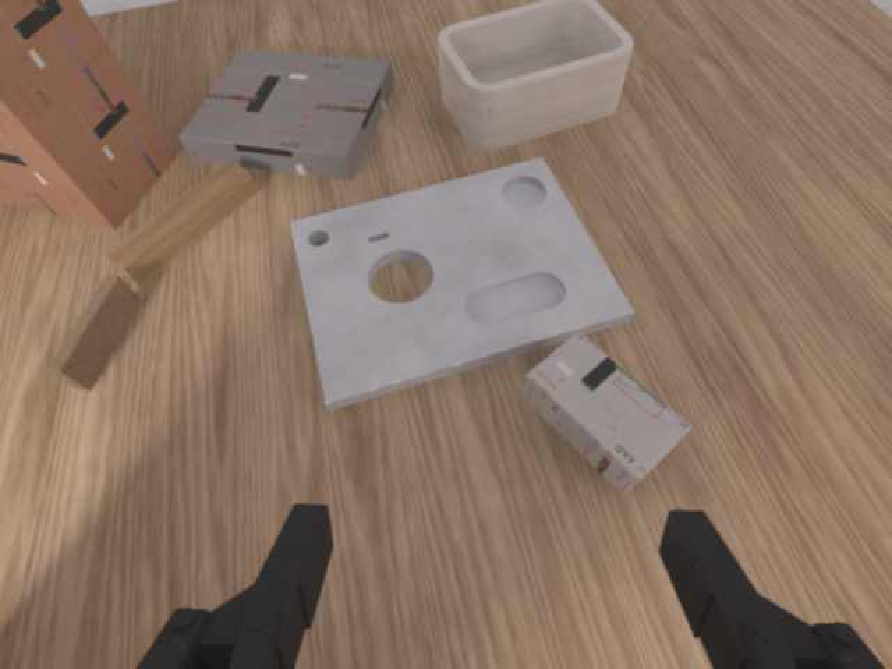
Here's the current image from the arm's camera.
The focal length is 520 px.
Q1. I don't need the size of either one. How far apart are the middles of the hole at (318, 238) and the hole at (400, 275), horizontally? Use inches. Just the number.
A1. 2.4

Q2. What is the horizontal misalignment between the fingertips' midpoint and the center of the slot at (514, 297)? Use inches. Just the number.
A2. 5.6

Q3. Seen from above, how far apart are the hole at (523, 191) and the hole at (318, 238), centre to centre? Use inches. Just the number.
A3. 5.3

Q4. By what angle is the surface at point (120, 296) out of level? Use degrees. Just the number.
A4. 90

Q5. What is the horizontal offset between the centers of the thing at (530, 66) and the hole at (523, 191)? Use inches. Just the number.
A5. 4.2

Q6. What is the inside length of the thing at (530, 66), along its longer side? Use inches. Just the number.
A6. 4.2

